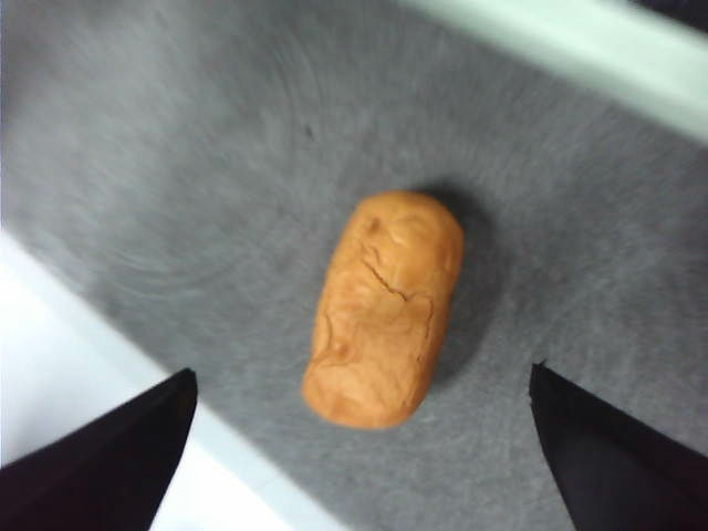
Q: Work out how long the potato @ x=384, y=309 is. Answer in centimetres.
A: about 9.0 cm
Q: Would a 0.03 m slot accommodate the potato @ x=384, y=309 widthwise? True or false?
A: false
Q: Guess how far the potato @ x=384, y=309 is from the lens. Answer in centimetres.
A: about 17.2 cm
